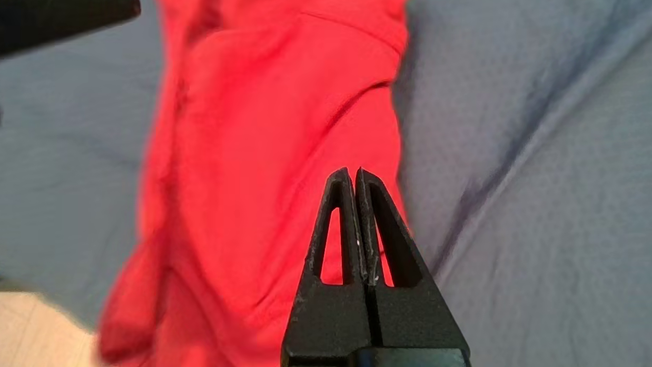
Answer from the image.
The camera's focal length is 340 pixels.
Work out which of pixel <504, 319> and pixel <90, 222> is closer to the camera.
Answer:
pixel <504, 319>
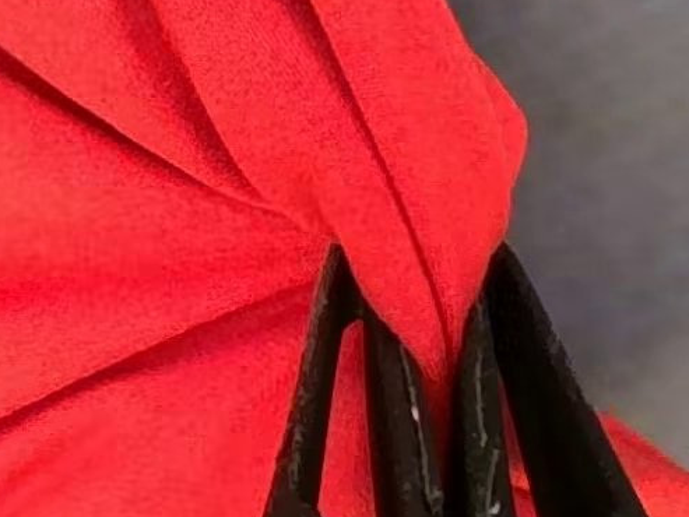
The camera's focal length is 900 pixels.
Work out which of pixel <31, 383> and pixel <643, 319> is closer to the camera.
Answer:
pixel <31, 383>
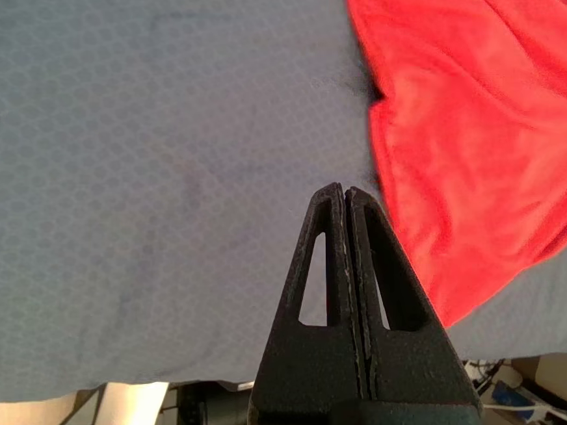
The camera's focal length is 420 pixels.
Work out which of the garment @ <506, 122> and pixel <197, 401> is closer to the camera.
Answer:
garment @ <506, 122>
